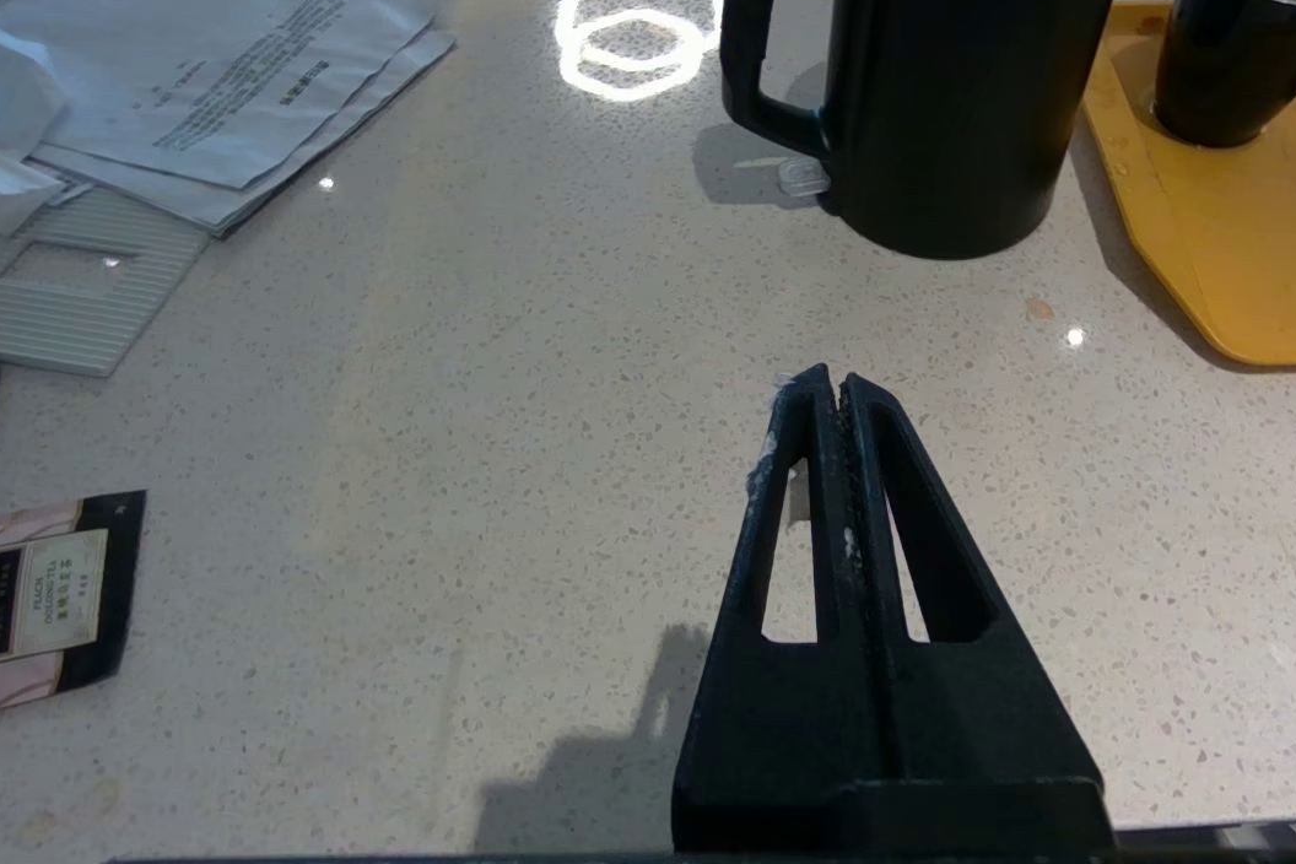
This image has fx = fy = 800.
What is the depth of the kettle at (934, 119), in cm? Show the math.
Actual size ≈ 16.5 cm
Endpoints: (733, 119), (1074, 119)
Size in pixels = 1074 - 733 = 341 px
Distance = focal length · actual size / size in pixels = 800 · 16.5 / 341 = 38.7 cm
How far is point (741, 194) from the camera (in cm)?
45.6
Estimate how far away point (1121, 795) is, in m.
0.294
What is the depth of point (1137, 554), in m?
0.341
